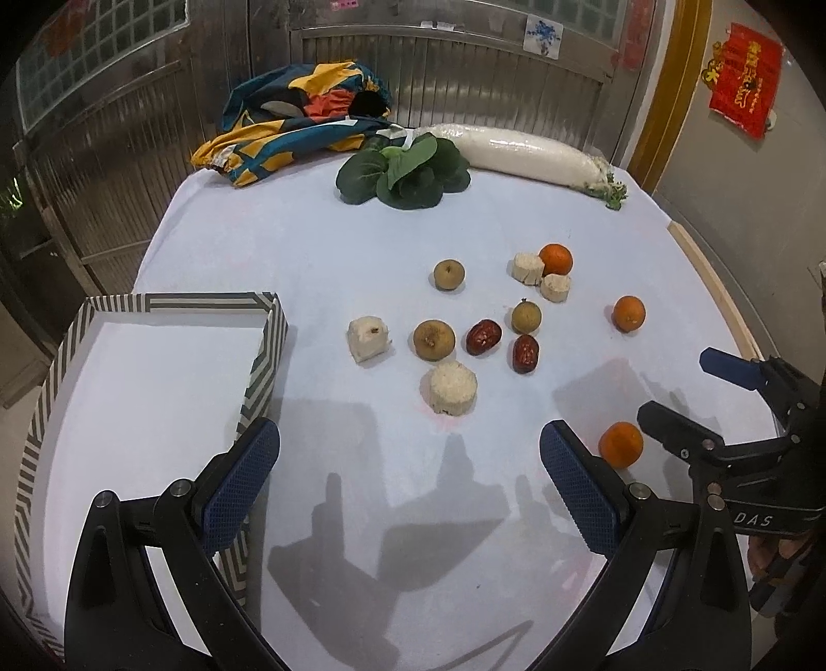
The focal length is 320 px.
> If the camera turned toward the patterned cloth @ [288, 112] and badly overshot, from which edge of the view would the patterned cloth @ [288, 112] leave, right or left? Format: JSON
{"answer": "right"}
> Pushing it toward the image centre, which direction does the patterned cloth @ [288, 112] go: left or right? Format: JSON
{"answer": "right"}
